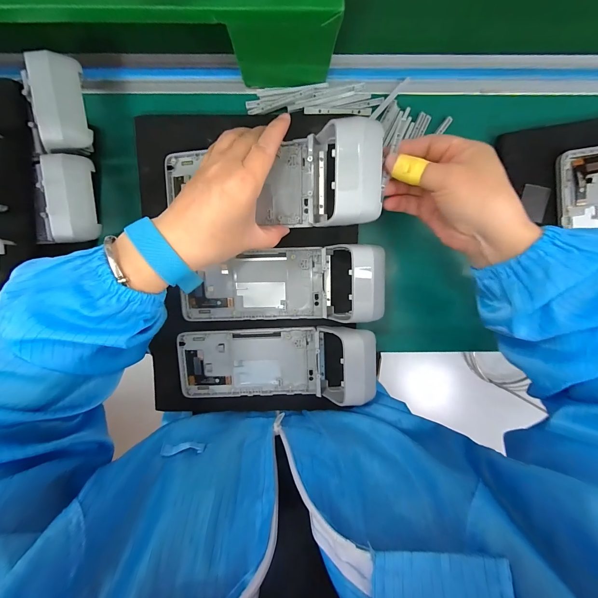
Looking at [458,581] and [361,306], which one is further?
[361,306]

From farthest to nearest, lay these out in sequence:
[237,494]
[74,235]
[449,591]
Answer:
1. [74,235]
2. [237,494]
3. [449,591]

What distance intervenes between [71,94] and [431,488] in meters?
0.450

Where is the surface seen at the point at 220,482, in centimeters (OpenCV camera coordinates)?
(-6.1, 14.2, 22.0)

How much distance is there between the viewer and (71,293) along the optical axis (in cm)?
18.9

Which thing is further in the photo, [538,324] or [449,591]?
[538,324]

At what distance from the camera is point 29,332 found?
17.7 centimetres

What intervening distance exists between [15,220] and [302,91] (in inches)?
12.92

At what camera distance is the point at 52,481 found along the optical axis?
0.633 ft

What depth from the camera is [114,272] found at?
198 millimetres

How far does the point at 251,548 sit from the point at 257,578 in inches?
0.97

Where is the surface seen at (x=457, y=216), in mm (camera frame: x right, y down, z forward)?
(128, -67, 228)

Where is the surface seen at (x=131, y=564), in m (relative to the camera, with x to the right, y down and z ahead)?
(-0.100, 0.159, 0.170)

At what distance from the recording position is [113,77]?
314mm

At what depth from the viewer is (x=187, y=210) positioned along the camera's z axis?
8.28 inches

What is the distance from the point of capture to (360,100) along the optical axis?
31.1 cm

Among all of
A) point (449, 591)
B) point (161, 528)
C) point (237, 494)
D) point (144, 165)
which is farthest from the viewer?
point (144, 165)

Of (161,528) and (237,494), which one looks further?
(237,494)

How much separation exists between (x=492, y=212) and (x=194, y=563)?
309 mm

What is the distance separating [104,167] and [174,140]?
84mm

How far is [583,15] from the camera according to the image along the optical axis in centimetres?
61.6

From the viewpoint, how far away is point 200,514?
19.4 centimetres

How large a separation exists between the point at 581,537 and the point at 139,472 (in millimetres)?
287
